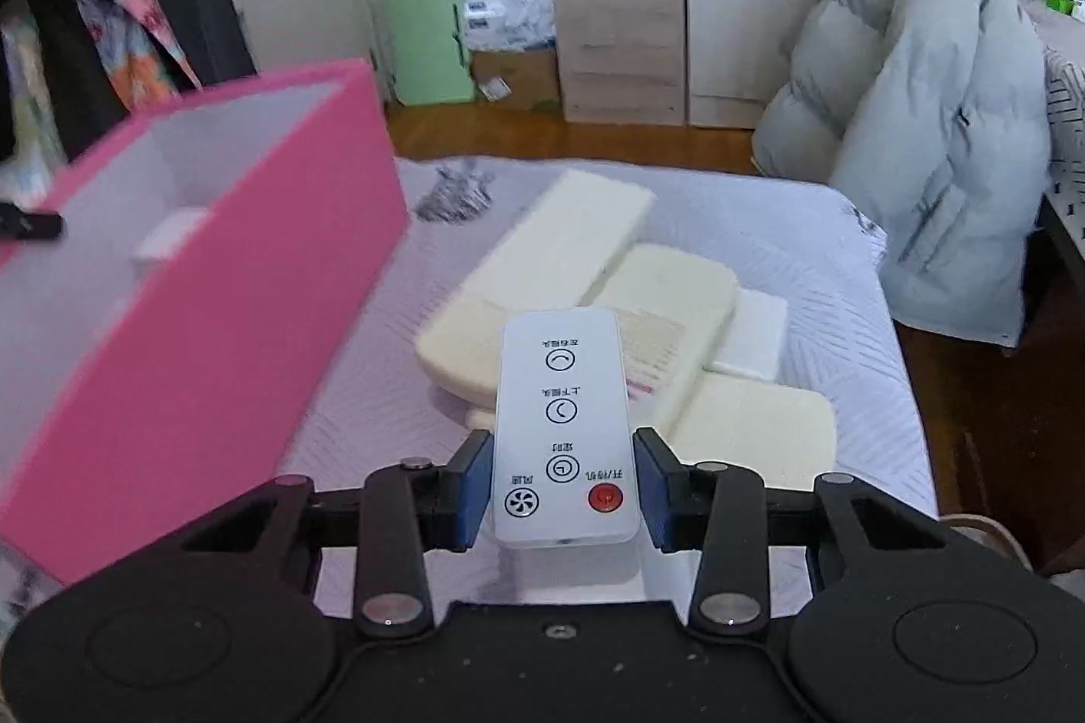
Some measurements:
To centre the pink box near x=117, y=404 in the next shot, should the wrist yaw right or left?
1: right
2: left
2
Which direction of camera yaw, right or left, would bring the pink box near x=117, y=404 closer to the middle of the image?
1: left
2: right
1
